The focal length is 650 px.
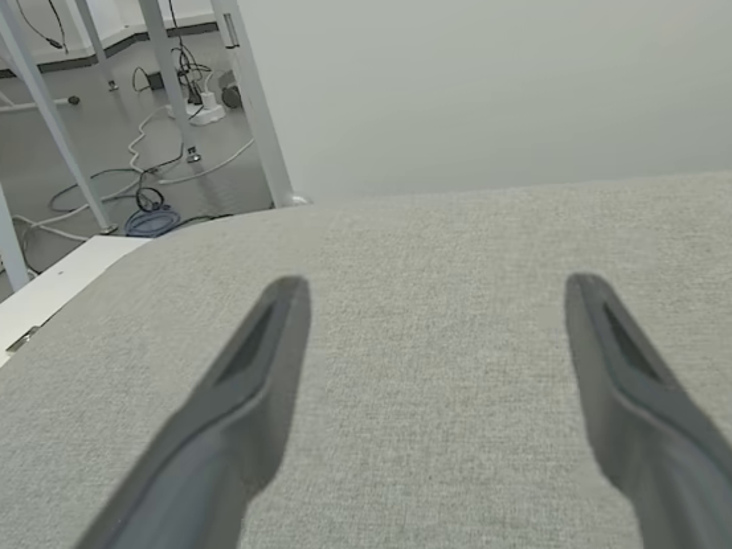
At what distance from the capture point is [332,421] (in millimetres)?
278

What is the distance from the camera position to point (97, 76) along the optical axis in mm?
2607

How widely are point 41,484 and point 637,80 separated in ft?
1.886

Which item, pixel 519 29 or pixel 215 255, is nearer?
pixel 215 255

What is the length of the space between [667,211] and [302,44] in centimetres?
43.3

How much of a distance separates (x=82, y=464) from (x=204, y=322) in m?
0.101

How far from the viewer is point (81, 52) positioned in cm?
248.2

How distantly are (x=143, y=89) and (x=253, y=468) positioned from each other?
2.549 metres

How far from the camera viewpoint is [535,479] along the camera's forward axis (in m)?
0.230

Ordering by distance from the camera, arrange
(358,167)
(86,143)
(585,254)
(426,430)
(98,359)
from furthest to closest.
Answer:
(86,143) → (358,167) → (98,359) → (585,254) → (426,430)

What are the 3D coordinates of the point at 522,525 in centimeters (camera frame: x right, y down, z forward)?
(5.3, 8.6, 21.8)

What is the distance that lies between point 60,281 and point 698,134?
80.1 cm

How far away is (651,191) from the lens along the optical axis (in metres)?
0.389

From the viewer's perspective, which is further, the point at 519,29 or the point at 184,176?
the point at 184,176

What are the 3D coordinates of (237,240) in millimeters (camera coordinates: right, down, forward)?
(-90, -25, 462)

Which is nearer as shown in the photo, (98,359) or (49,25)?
(98,359)

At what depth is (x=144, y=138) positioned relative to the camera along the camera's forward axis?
1.914 m

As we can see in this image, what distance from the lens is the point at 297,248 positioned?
42.3 centimetres

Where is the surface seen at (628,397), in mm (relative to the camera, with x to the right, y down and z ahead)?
(33, 15, 79)

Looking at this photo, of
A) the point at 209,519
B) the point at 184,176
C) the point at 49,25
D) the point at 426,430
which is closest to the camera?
the point at 209,519

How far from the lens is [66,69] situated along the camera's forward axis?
8.481 ft

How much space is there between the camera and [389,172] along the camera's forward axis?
726mm

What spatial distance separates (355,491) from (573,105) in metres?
0.500
